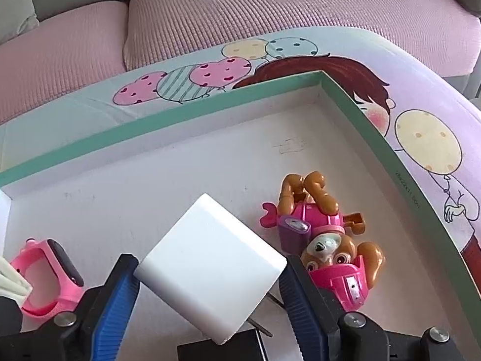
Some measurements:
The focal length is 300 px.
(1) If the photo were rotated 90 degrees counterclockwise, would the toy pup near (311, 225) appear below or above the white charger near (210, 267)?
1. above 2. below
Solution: 1. above
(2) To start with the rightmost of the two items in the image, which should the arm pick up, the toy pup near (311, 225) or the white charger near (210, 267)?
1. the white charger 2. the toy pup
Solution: 2. the toy pup
